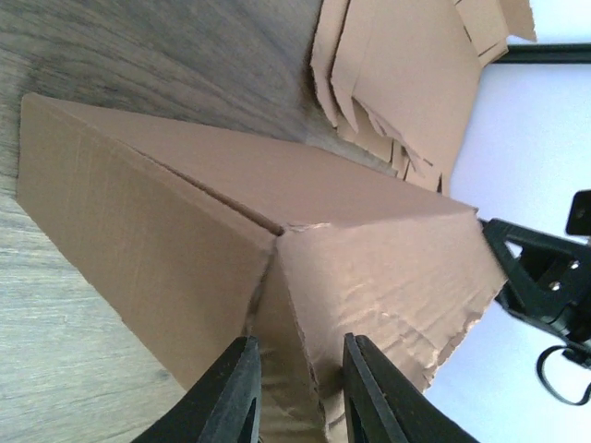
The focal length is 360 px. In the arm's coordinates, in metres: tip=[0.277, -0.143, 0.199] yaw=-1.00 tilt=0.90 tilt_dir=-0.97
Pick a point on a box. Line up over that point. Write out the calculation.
Box: pixel (214, 234)
Spot straight below the gripper: (295, 353)
Offset right in the picture ≈ 0.003 m
Offset up in the picture ≈ 0.024 m
Picture right, in the arm's axes = (cos(yaw), sin(yaw)) = (cos(-1.00), sin(-1.00)) = (0.540, -0.841)
Picture up, in the arm's axes = (-sin(yaw), cos(yaw)) = (0.841, 0.540)
Move = offset right * picture right + offset up * picture up = 0.003 * (0.540, -0.841) + 0.024 * (0.841, 0.540) = (0.022, 0.010) m
New position = tip + move = (0.277, -0.143) + (0.022, 0.010) = (0.299, -0.133) m
Length of the move = sqrt(0.022^2 + 0.010^2) = 0.024 m
Lined up before moving (within 0.02 m)? 0.024 >= 0.02, so no
